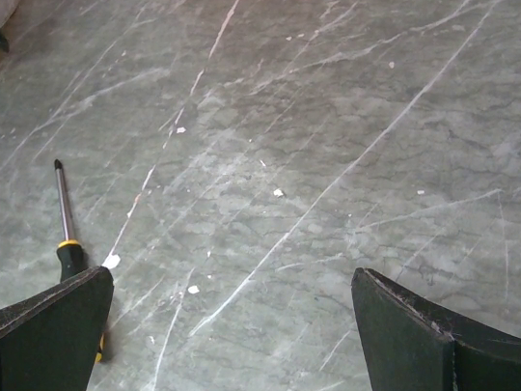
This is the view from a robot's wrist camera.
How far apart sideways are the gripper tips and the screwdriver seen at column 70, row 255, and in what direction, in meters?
left by 0.136 meters
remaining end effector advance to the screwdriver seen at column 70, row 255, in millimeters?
113 millimeters
